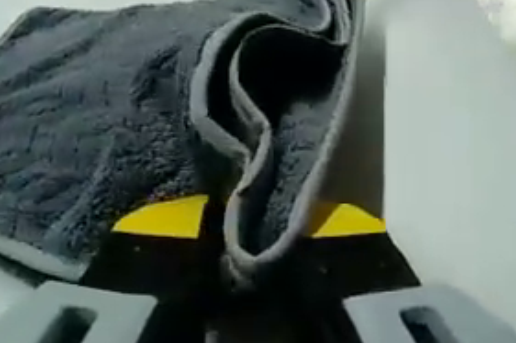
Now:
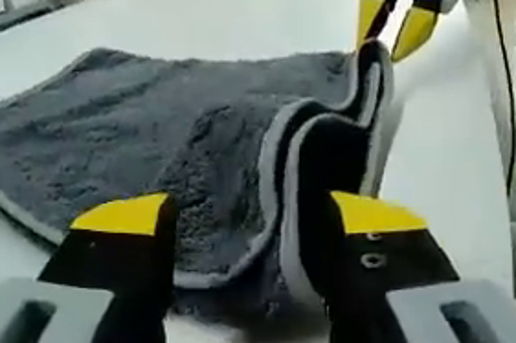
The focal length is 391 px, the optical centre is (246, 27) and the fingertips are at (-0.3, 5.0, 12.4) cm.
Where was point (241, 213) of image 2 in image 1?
[216, 177]
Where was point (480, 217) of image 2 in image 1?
[494, 147]
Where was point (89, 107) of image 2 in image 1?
[28, 74]
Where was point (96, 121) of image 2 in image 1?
[37, 91]
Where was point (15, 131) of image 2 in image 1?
out of view
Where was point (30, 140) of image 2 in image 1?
out of view
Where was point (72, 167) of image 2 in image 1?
[14, 151]
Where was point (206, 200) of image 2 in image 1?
[180, 172]
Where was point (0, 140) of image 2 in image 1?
out of view
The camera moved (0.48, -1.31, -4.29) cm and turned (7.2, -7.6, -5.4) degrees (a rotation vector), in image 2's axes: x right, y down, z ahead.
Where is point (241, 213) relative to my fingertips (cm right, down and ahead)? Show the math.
Same point in image 1: (216, 177)
Lens distortion: too large to triangulate
Estimated depth ≈ 15.1 cm
Right of the camera ≈ -0.2 cm
Down from the camera ≈ 7.8 cm
From the fingertips = (right, down, depth) − fingertips = (-0.2, 7.8, 15.1) − (-0.3, 5.0, 12.4) = (0.1, 2.8, 2.7) cm
Between the fingers? no
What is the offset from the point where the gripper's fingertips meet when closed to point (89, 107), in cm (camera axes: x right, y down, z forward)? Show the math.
Same point in image 1: (28, 74)
Lens distortion: too large to triangulate
Estimated depth ≈ 30.4 cm
Right of the camera ≈ -13.2 cm
Down from the camera ≈ 6.7 cm
From the fingertips = (right, down, depth) − fingertips = (-13.2, 6.7, 30.4) − (-0.3, 5.0, 12.4) = (-12.9, 1.7, 18.0) cm
Between the fingers? no
